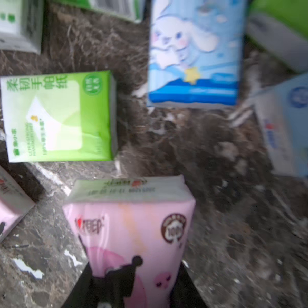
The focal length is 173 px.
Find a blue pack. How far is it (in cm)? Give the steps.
Pixel: (195, 53)
Edges: (149, 51), (242, 55)
Span in pixels = √((242 − 149)² + (55 − 51)²) = 93 px
Physical span ≈ 5.2 cm
Distance = focal length × physical span ÷ span in pixels = 173 × 5.2 ÷ 93 = 9.7 cm
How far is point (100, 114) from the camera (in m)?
0.11
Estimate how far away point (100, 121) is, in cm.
10.7
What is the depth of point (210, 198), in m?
0.13
